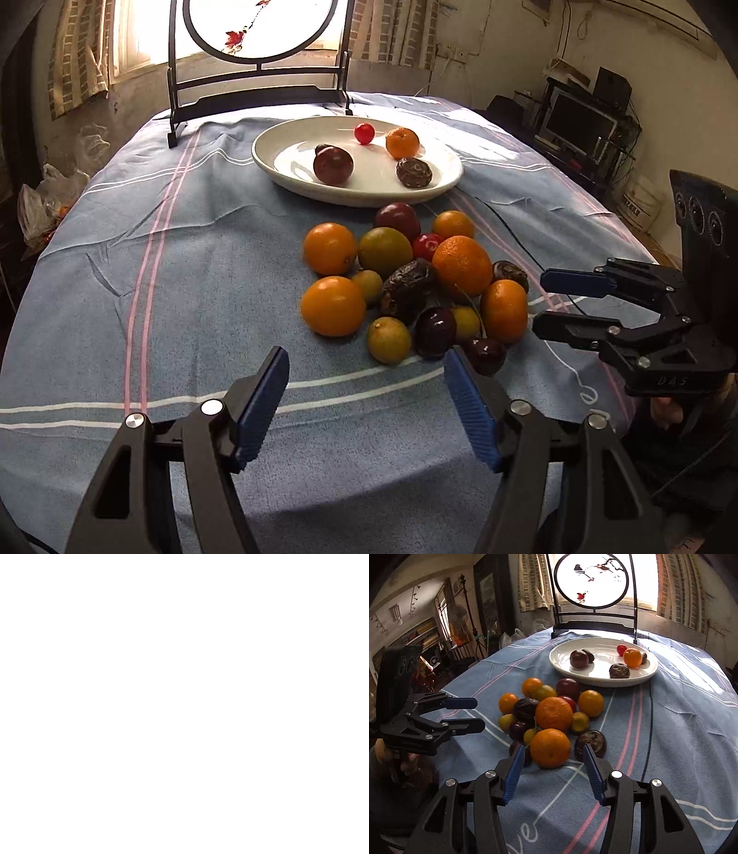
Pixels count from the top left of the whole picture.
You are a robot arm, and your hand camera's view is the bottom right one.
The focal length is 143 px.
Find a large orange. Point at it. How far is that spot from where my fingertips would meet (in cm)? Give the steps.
Where the fingertips would meet: at (555, 750), depth ≈ 12.9 cm
Large orange: at (550, 748), depth ≈ 13.3 cm
Ahead = object depth − fingertip depth = 13.3 − 12.9 = 0.4 cm
Right of the fingertips ≈ -0.5 cm
Down from the fingertips ≈ -0.1 cm
Straight-line distance = √(ahead² + right² + down²) = √(0.4² + (-0.5)² + (-0.1)²) = 0.6 cm
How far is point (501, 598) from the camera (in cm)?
115.6
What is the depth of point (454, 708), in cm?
18.1
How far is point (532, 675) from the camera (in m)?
0.304
